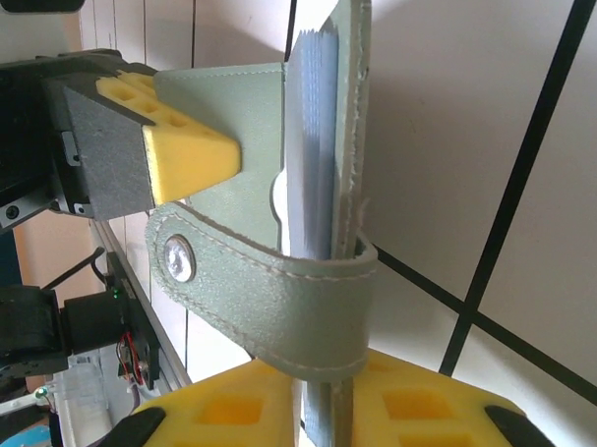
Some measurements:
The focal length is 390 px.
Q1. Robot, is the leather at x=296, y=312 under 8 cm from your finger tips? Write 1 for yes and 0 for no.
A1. 1

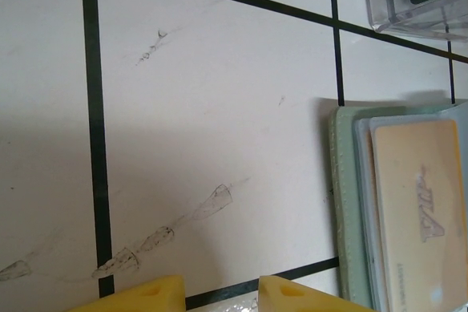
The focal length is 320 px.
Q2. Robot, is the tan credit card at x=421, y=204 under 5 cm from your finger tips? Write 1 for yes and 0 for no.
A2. 0

